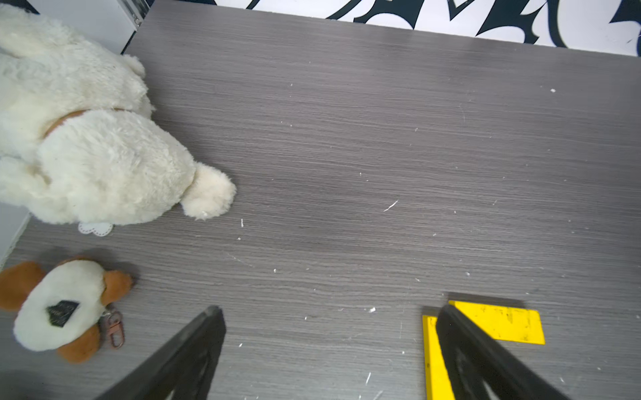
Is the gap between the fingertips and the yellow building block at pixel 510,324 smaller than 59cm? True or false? True
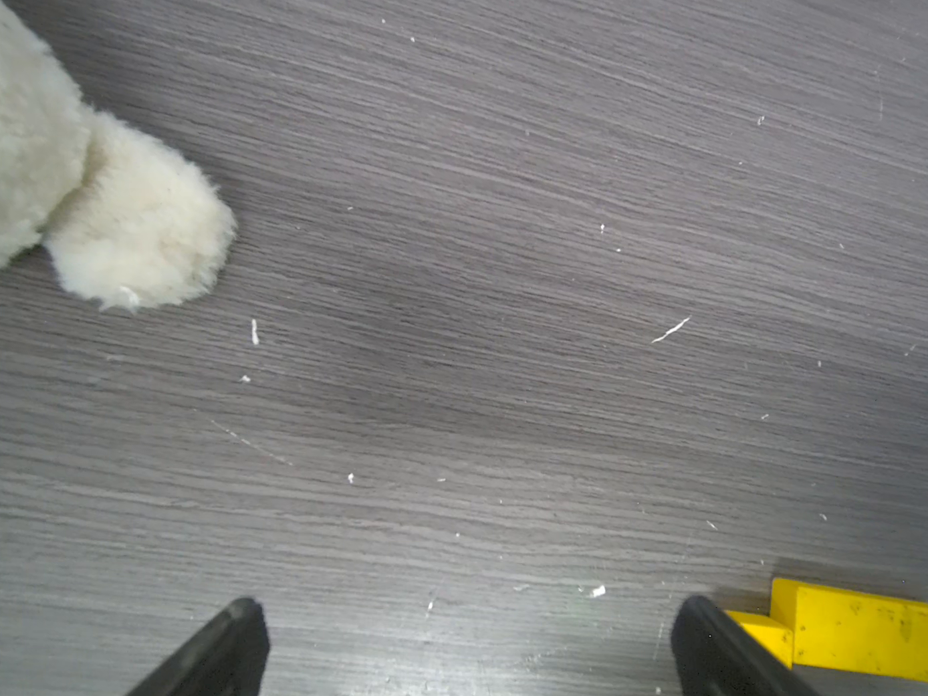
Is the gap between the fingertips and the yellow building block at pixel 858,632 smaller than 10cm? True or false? False
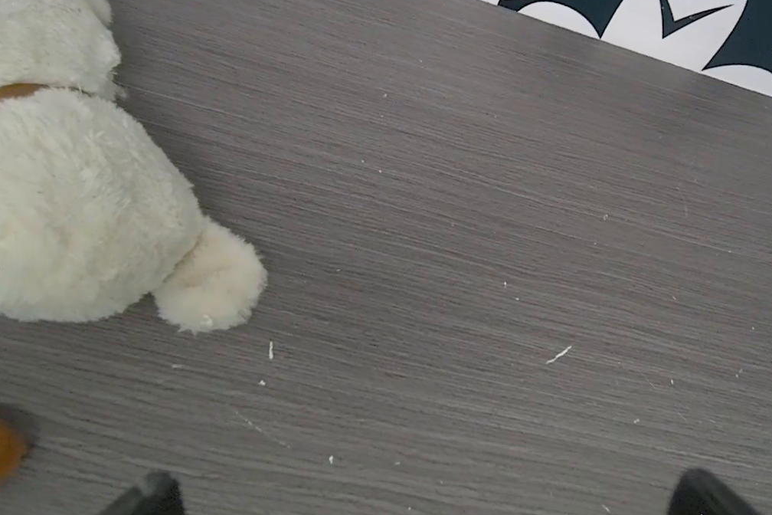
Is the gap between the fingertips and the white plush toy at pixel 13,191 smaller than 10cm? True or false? False
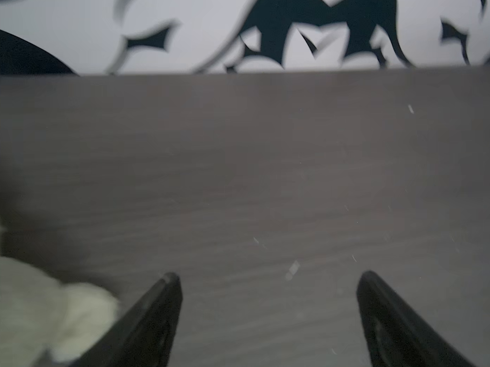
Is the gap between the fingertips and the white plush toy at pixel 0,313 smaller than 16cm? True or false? False
